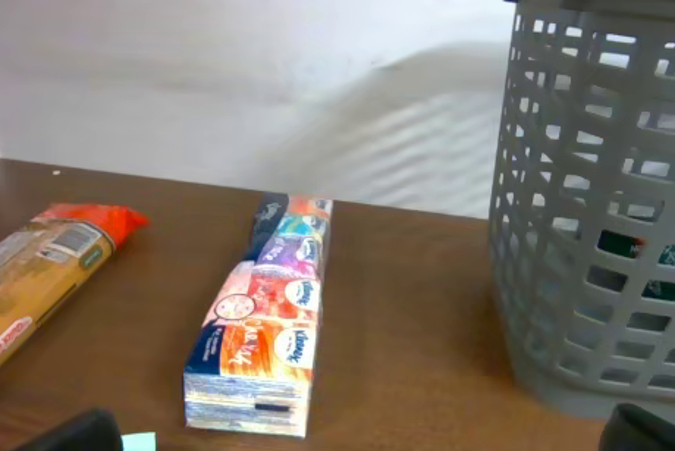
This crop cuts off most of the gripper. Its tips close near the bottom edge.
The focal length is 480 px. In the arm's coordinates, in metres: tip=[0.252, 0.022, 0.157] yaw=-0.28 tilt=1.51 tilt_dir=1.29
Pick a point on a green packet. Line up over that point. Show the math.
Green packet: at (138, 441)
Where the gripper would land: below the picture
Offset right in the picture ~ -0.105 m
Offset up in the picture ~ 0.098 m
Picture right, in the arm's axes = (cos(yaw), sin(yaw)) = (cos(-0.28), sin(-0.28)) = (0.961, -0.276)
Picture up, in the arm's axes = (-sin(yaw), cos(yaw)) = (0.276, 0.961)
Move = offset right * picture right + offset up * picture up = -0.105 * (0.961, -0.276) + 0.098 * (0.276, 0.961) = (-0.074, 0.123) m
New position = tip + move = (0.252, 0.022) + (-0.074, 0.123) = (0.178, 0.145) m
Length of the move = sqrt((-0.074)**2 + 0.123**2) = 0.144 m
Lined up before the move (within 0.02 m)? 0.144 >= 0.02, so no
